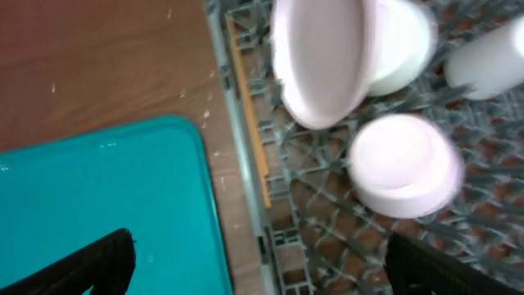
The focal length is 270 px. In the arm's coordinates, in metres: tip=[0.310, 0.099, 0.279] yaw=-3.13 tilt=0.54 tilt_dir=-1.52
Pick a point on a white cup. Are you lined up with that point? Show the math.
White cup: at (491, 56)
Where the gripper would land: (264, 195)
Gap right in the picture ~ 0.247 m
Gap up in the picture ~ 0.155 m
Picture right, in the arm's axes = (cos(yaw), sin(yaw)) = (cos(-3.13), sin(-3.13)) = (-1.000, -0.012)
Picture up, in the arm's axes = (-sin(yaw), cos(yaw)) = (0.012, -1.000)
Move = gap right * picture right + gap up * picture up = 0.247 * (-1.000, -0.012) + 0.155 * (0.012, -1.000) = (-0.245, -0.158) m
Goal = tip + move = (0.310, 0.099) + (-0.245, -0.158) = (0.065, -0.059) m
Length of the move = sqrt((-0.245)**2 + (-0.158)**2) = 0.292 m
Lined up (within 0.02 m)? 0.292 >= 0.02, so no
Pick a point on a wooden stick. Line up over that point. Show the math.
Wooden stick: at (249, 123)
Where the gripper would land: (264, 195)
Gap right in the picture ~ -0.021 m
Gap up in the picture ~ 0.096 m
Picture right, in the arm's axes = (cos(yaw), sin(yaw)) = (cos(-3.13), sin(-3.13)) = (-1.000, -0.012)
Picture up, in the arm's axes = (-sin(yaw), cos(yaw)) = (0.012, -1.000)
Move = gap right * picture right + gap up * picture up = -0.021 * (-1.000, -0.012) + 0.096 * (0.012, -1.000) = (0.022, -0.096) m
Goal = tip + move = (0.310, 0.099) + (0.022, -0.096) = (0.332, 0.003) m
Length of the move = sqrt(0.022**2 + (-0.096)**2) = 0.098 m
Lined up before the move (within 0.02 m)? 0.098 >= 0.02, so no
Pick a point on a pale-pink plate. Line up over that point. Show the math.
Pale-pink plate: at (322, 60)
Where the gripper would land: (264, 195)
Gap right in the picture ~ 0.062 m
Gap up in the picture ~ 0.149 m
Picture right, in the arm's axes = (cos(yaw), sin(yaw)) = (cos(-3.13), sin(-3.13)) = (-1.000, -0.012)
Picture up, in the arm's axes = (-sin(yaw), cos(yaw)) = (0.012, -1.000)
Move = gap right * picture right + gap up * picture up = 0.062 * (-1.000, -0.012) + 0.149 * (0.012, -1.000) = (-0.060, -0.150) m
Goal = tip + move = (0.310, 0.099) + (-0.060, -0.150) = (0.250, -0.051) m
Length of the move = sqrt((-0.060)**2 + (-0.150)**2) = 0.162 m
Lined up before the move (within 0.02 m)? 0.162 >= 0.02, so no
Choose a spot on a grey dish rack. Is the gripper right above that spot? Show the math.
Grey dish rack: at (328, 229)
Where the gripper would land: (264, 195)
Gap right in the picture ~ 0.086 m
Gap up in the picture ~ -0.046 m
Picture right, in the arm's axes = (cos(yaw), sin(yaw)) = (cos(-3.13), sin(-3.13)) = (-1.000, -0.012)
Picture up, in the arm's axes = (-sin(yaw), cos(yaw)) = (0.012, -1.000)
Move = gap right * picture right + gap up * picture up = 0.086 * (-1.000, -0.012) + (-0.046) * (0.012, -1.000) = (-0.087, 0.045) m
Goal = tip + move = (0.310, 0.099) + (-0.087, 0.045) = (0.223, 0.144) m
Length of the move = sqrt((-0.087)**2 + 0.045**2) = 0.098 m
Lined up (within 0.02 m)? 0.098 >= 0.02, so no
